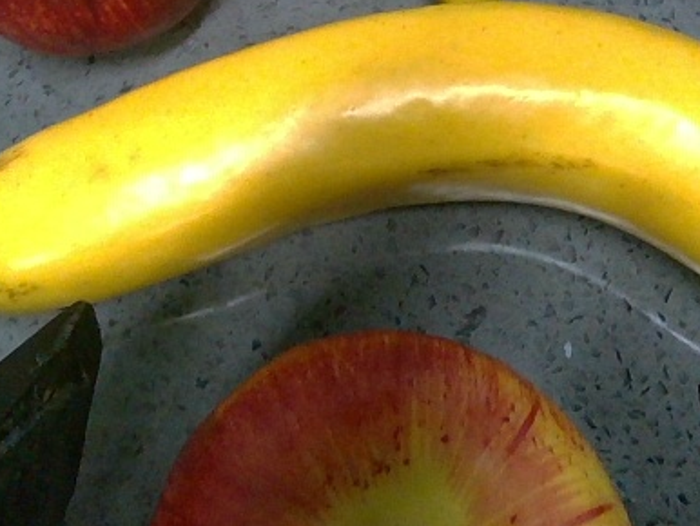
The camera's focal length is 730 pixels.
sideways move needed to align with the long banana at (416, 142)?
0.8 cm to the right
Report the long banana at (416, 142)'s offset above or below the gripper's aim line in the tool frame.
0.5 cm up
The long banana at (416, 142): how far in front of the fingers, along the direction the hand points?
4.1 cm
